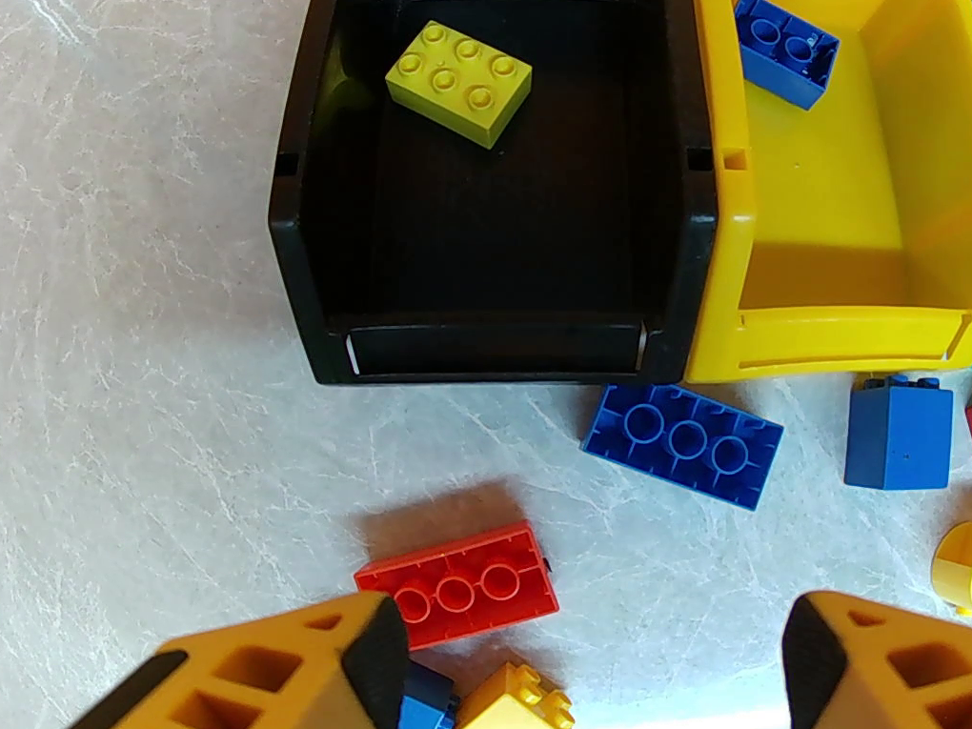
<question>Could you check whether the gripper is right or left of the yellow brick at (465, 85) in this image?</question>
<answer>Right</answer>
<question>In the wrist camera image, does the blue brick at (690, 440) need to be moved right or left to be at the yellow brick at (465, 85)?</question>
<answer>Left</answer>
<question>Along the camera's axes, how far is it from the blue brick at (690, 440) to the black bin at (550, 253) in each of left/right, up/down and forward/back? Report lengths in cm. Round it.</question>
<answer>5 centimeters to the left / 6 centimeters up / 2 centimeters forward</answer>
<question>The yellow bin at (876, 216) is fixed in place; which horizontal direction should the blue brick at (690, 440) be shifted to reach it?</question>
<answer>Right</answer>
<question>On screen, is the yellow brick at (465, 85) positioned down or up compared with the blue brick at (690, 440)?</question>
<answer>Up</answer>
